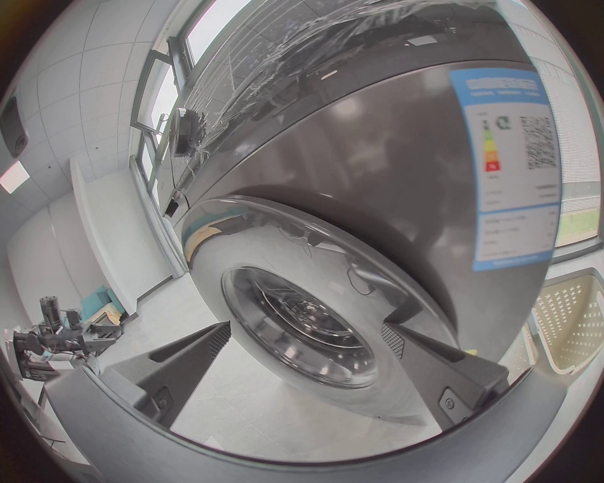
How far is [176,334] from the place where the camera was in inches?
43.18

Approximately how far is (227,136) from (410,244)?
0.152 metres

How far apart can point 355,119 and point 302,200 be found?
60mm

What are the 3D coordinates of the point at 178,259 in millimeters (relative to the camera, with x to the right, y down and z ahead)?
(-2498, 368, 2801)

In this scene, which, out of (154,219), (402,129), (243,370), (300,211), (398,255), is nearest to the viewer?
(402,129)

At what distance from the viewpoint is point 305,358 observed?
33.1cm

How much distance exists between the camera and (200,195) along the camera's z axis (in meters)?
0.179

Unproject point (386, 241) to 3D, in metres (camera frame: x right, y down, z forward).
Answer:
(0.051, 0.000, 0.094)

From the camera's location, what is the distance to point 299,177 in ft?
0.336

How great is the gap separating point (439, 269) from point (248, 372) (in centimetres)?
90.4

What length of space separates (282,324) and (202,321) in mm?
1231

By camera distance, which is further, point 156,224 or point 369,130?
point 156,224

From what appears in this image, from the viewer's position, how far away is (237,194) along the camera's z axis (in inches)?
5.62

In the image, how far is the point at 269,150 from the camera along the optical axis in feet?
0.336

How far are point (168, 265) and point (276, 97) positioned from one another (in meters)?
3.890

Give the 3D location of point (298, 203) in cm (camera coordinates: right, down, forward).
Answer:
(-0.3, -2.7, 11.4)

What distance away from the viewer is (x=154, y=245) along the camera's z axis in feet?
8.539

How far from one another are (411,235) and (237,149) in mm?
137

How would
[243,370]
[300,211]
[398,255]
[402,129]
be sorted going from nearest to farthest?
[402,129], [398,255], [300,211], [243,370]

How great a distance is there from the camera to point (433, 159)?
59mm

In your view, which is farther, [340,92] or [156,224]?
[156,224]

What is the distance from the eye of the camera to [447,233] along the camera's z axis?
0.071 metres

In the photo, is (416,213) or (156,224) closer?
(416,213)
